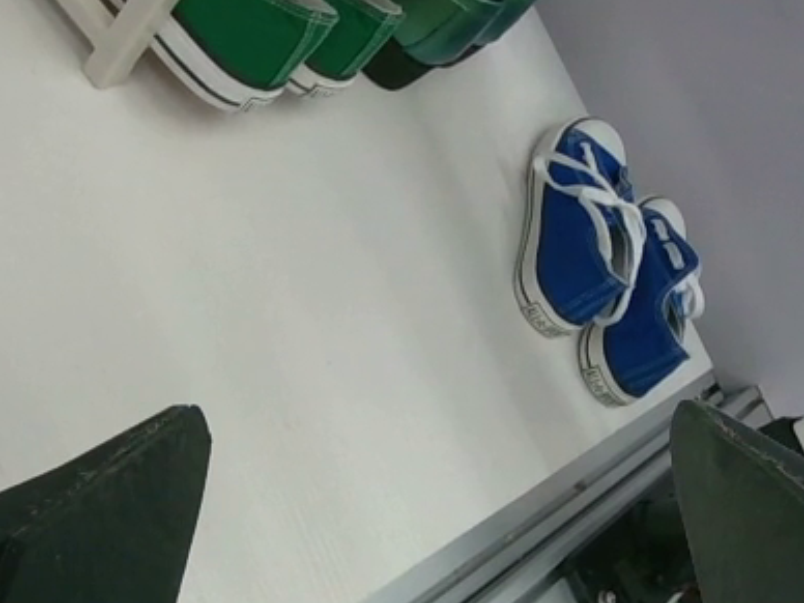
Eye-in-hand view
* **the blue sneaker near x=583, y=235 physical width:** 0.09m
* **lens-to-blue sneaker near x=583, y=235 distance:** 0.60m
